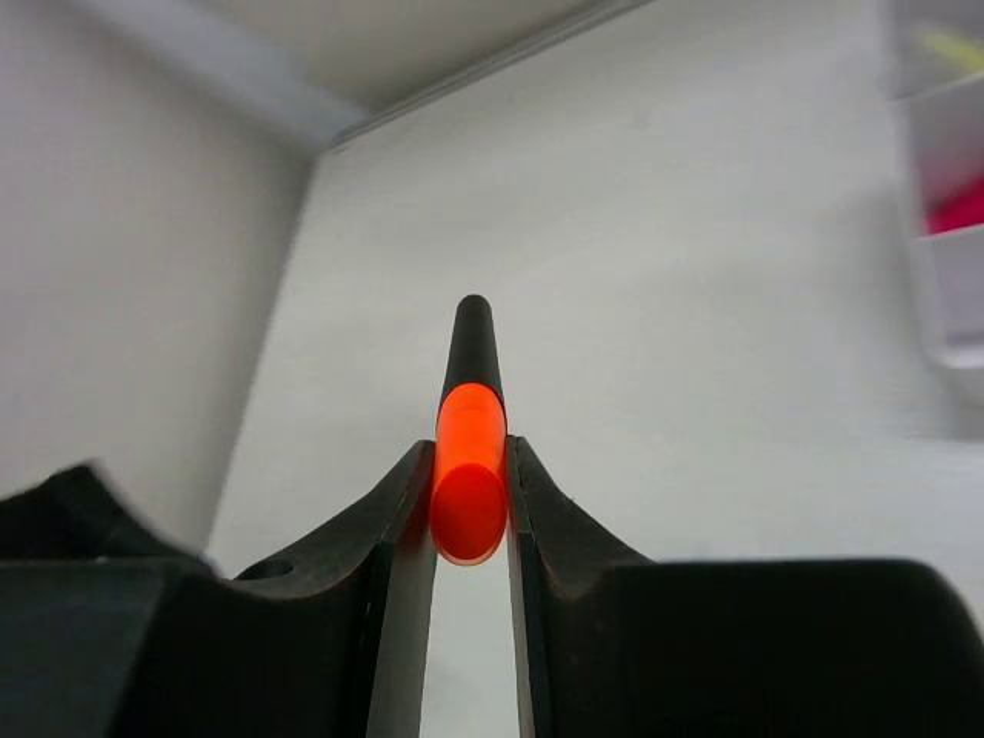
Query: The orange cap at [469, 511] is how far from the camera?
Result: 11.0 cm
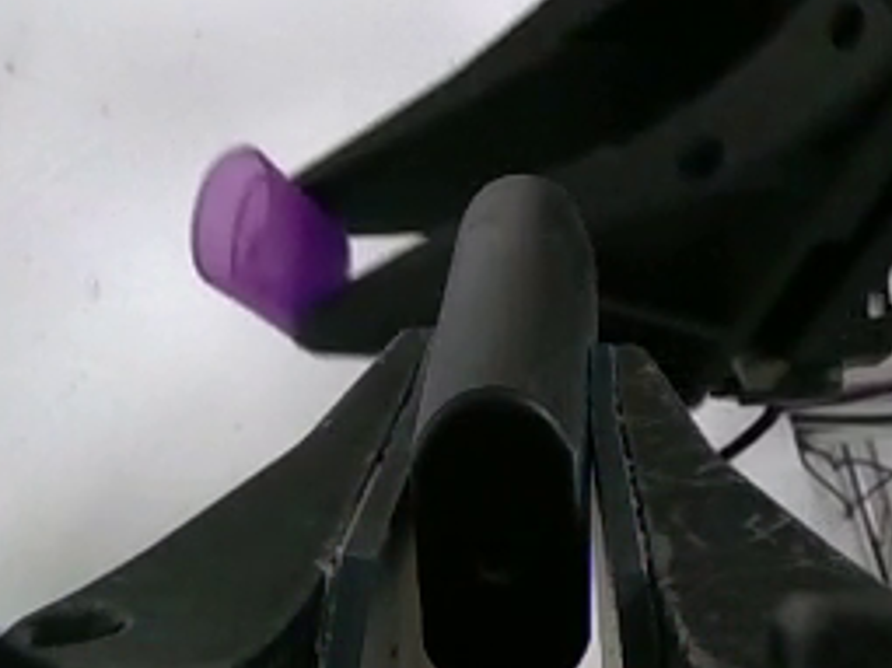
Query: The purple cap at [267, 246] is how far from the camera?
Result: 23.9 cm
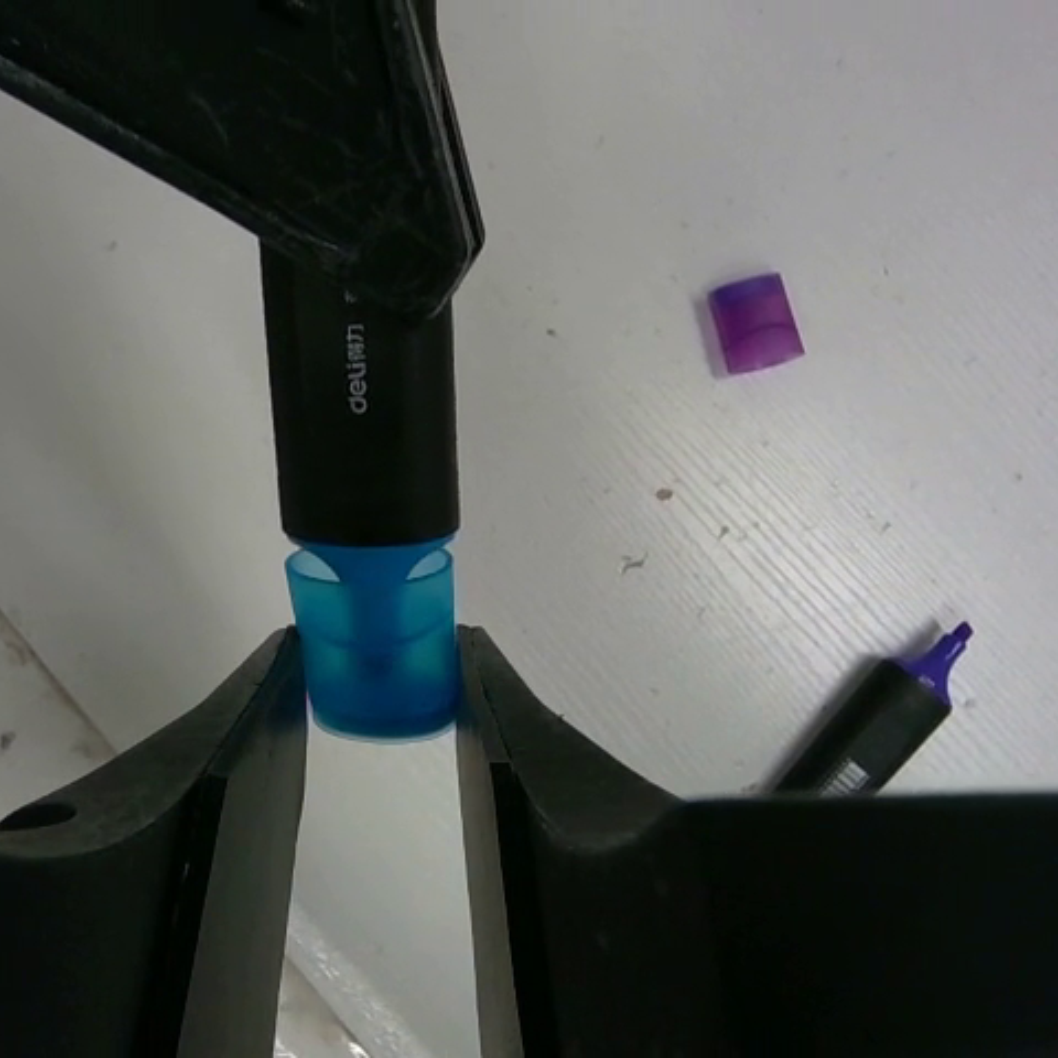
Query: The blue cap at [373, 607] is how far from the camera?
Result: 13.0 cm
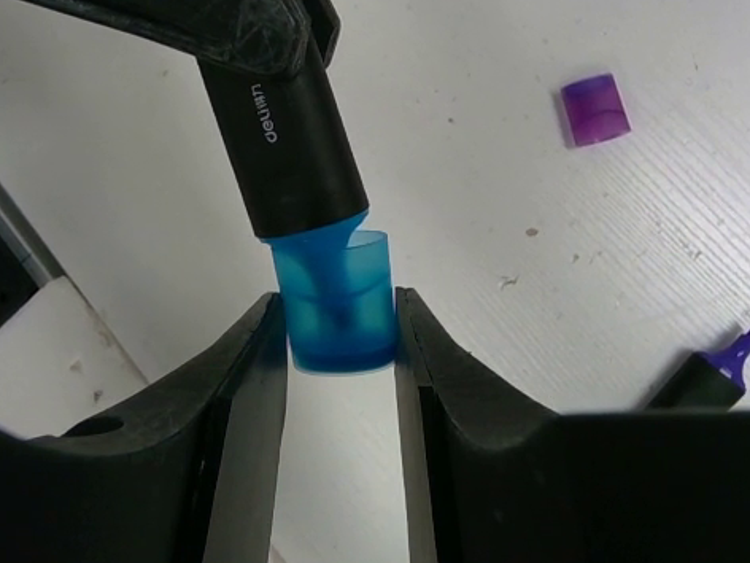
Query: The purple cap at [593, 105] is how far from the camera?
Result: 30.2 cm
